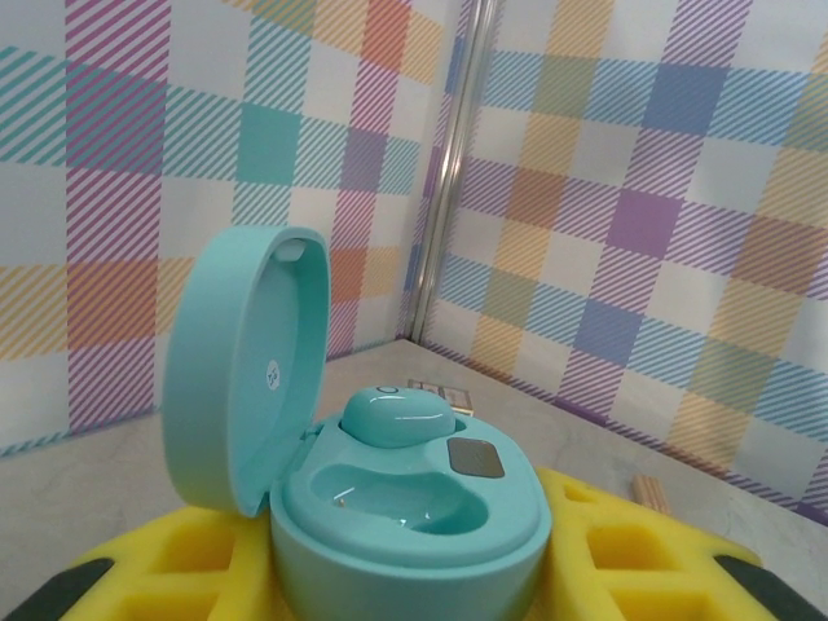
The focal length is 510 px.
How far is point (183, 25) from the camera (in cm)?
48.5
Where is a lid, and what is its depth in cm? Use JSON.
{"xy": [239, 322], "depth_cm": 5.3}
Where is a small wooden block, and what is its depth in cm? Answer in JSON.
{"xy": [648, 492], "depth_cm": 57.6}
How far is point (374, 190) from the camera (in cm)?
79.2
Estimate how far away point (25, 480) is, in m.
0.428
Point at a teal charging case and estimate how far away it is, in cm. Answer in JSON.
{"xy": [409, 510], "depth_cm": 7.2}
